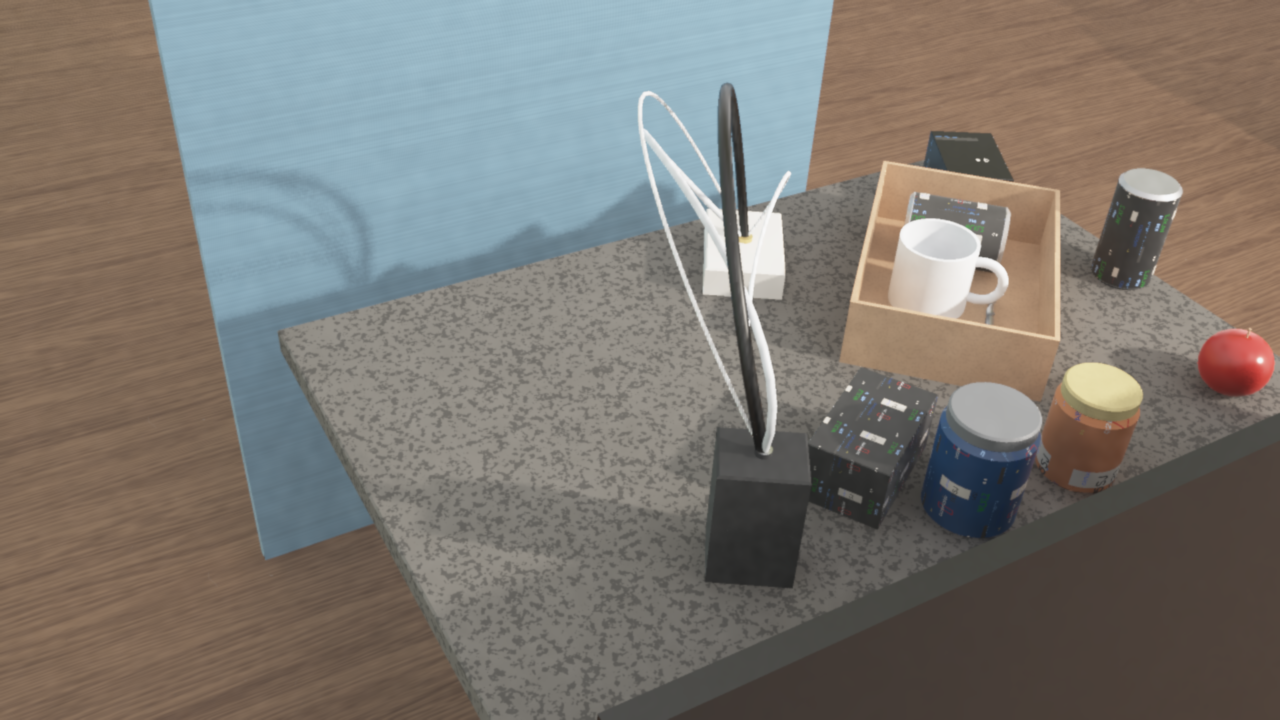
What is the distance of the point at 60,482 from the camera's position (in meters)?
1.967

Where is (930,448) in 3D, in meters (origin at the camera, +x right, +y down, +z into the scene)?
(0.272, 0.083, 1.153)

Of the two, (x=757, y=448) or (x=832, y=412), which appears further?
(x=832, y=412)

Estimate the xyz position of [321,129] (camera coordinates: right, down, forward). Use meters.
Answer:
(-0.389, -0.282, 1.506)

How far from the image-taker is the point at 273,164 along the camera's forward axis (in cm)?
150.0

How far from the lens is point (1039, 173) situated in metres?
2.926

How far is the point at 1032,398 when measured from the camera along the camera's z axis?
47.88 inches

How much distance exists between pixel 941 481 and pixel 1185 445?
0.967ft

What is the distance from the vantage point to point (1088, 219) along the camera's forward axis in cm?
276.7

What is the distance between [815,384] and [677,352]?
0.143m

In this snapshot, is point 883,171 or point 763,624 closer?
point 763,624

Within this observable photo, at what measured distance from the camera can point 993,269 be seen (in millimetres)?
1281

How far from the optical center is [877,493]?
1.043 meters

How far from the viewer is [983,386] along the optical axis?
1045mm

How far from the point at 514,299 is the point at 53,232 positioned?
163.7 centimetres

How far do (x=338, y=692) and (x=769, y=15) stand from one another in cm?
111.7

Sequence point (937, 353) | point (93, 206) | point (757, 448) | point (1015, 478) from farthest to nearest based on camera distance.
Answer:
point (93, 206), point (937, 353), point (1015, 478), point (757, 448)
